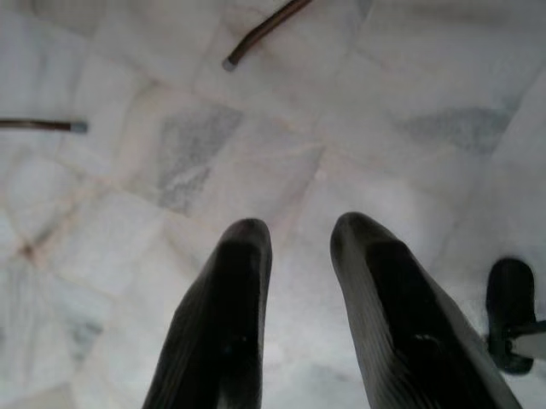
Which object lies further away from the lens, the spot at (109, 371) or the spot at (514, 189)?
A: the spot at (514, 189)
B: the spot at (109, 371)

B

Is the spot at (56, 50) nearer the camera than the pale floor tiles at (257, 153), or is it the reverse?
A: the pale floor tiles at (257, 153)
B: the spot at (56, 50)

A

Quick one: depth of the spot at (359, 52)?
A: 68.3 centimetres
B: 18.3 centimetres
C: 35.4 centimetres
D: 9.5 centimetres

A

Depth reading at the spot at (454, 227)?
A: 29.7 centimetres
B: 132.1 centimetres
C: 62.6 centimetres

C

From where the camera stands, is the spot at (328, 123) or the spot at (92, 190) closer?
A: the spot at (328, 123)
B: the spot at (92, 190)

A

